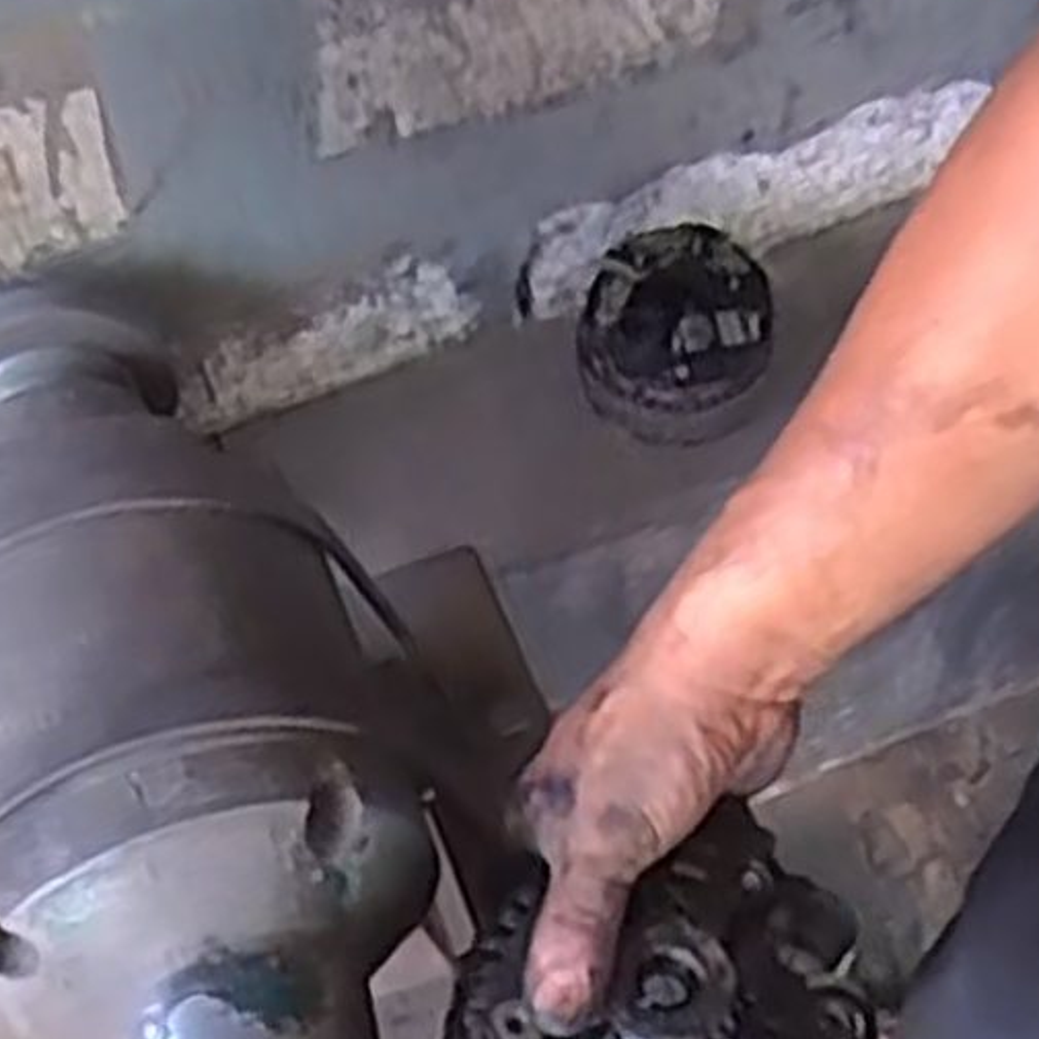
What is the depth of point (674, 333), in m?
1.083
